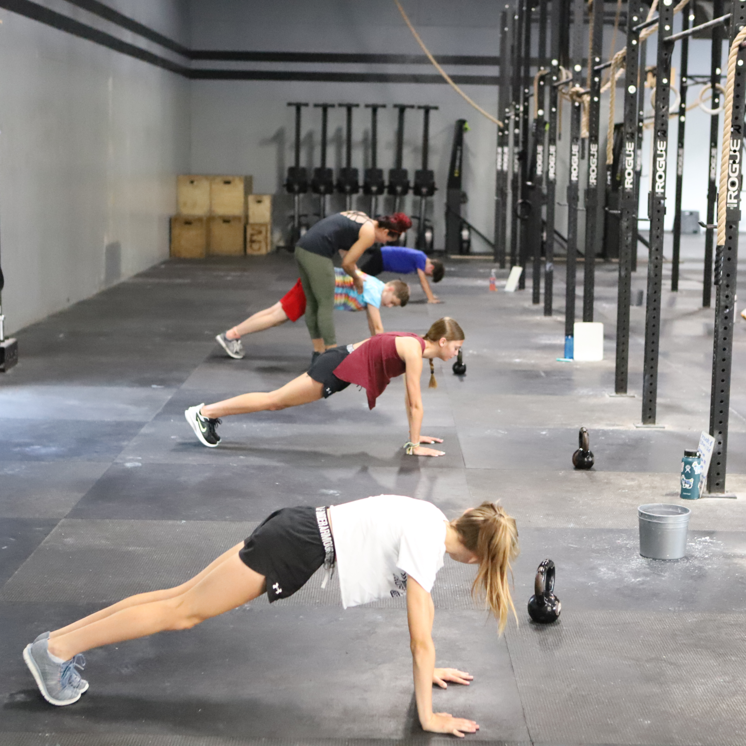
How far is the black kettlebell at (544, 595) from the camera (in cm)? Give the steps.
Opposite edges: (544, 559), (544, 623)
True size ≈ 22.2 cm
Apparent size = 623 - 559 = 64 px
Focal length ≈ 1050 px
Depth = focal length × true size / apparent size = 1050 × 22.2 / 64 = 364.2 cm
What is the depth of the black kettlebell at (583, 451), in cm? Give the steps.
Opposite edges: (583, 427), (582, 469)
True size ≈ 22.3 cm
Apparent size = √((583 - 582)² + (469 - 427)²) = 42 px
Depth = focal length × true size / apparent size = 1050 × 22.3 / 42 = 557.5 cm
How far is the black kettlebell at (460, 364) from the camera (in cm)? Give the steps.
Opposite edges: (458, 350), (463, 375)
True size ≈ 20.5 cm
Apparent size = √((463 - 458)² + (375 - 350)²) = 25 px
Depth = focal length × true size / apparent size = 1050 × 20.5 / 25 = 861.0 cm
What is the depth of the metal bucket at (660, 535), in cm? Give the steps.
Opposite edges: (664, 504), (664, 559)
True size ≈ 22.8 cm
Apparent size = 559 - 504 = 55 px
Depth = focal length × true size / apparent size = 1050 × 22.8 / 55 = 435.3 cm
